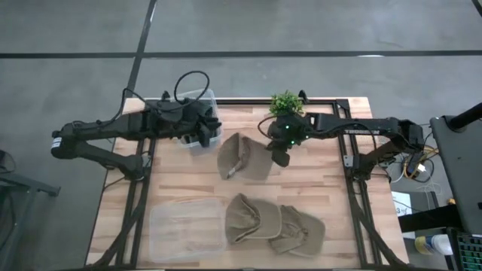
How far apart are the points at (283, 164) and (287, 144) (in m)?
0.07
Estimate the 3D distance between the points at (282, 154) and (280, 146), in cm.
4.0
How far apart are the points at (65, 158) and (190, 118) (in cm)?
39.2
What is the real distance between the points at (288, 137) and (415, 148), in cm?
35.6
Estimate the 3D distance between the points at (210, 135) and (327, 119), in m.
0.35
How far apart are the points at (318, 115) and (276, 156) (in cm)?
18.8
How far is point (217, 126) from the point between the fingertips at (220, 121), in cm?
3.0
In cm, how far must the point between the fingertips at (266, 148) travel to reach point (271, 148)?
3.3
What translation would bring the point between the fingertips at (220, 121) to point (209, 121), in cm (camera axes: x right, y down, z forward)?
-3.4, 0.0, -0.4
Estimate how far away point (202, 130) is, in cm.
67.4
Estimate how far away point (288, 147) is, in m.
0.84
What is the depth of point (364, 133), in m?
0.69
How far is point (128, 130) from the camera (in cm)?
63.0
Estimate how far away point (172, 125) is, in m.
0.63
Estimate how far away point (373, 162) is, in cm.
84.8
